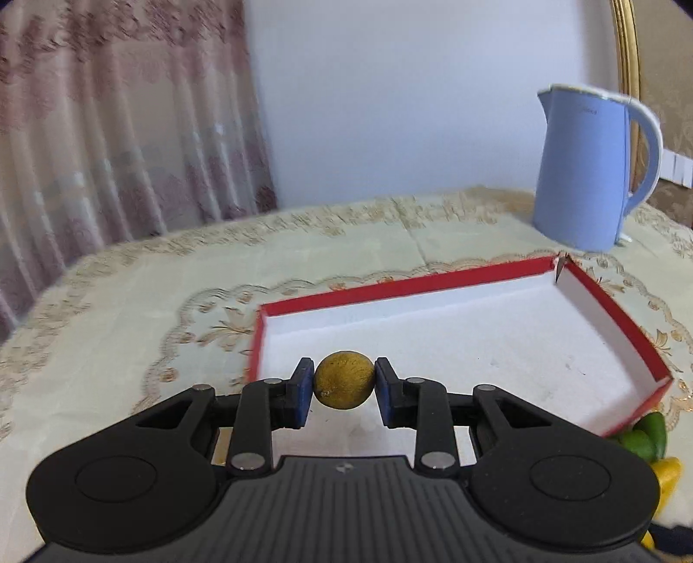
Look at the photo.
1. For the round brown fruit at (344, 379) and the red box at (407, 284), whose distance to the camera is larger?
red box
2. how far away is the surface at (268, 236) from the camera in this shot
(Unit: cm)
48.1
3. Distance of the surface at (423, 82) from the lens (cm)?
92.1
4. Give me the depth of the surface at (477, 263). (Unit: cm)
36.3
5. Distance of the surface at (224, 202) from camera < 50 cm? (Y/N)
N.
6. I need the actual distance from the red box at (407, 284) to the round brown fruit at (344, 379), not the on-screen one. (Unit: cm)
17.3
